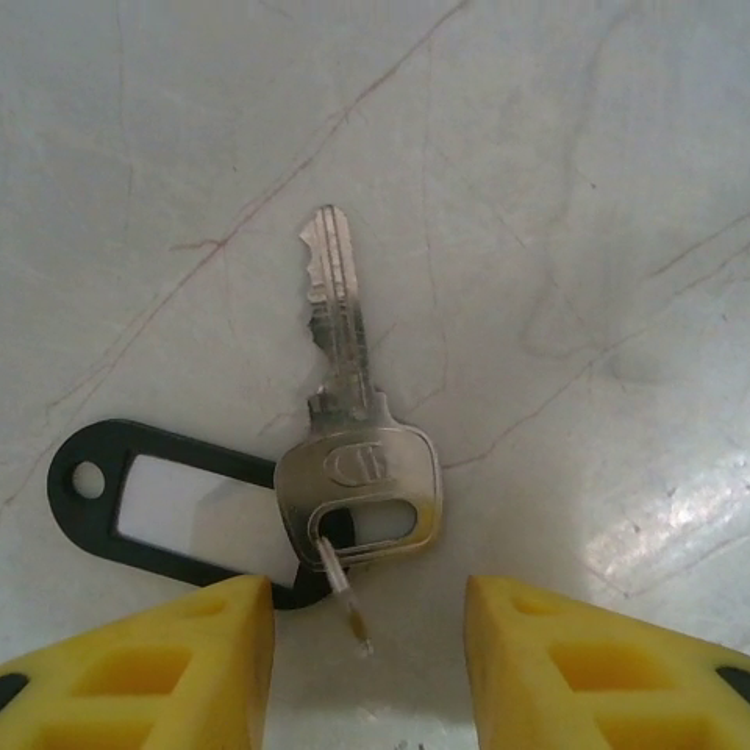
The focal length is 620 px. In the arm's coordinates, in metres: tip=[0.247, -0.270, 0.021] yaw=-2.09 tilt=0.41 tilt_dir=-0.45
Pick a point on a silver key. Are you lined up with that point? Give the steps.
Silver key: at (360, 457)
Spot straight below the gripper: (368, 599)
Error right in the picture ≈ 0.000 m
Error up in the picture ≈ 0.023 m
Picture right, in the arm's axes = (cos(yaw), sin(yaw)) = (cos(-2.09), sin(-2.09)) = (-0.496, -0.868)
Picture up, in the arm's axes = (-sin(yaw), cos(yaw)) = (0.868, -0.496)
Move = error right * picture right + error up * picture up = 0.000 * (-0.496, -0.868) + 0.023 * (0.868, -0.496) = (0.020, -0.011) m
Target = tip + move = (0.247, -0.270) + (0.020, -0.011) = (0.267, -0.281) m
Distance to move = sqrt(0.020^2 + (-0.011)^2) = 0.023 m
Lined up (within 0.02 m)? 0.023 >= 0.02, so no
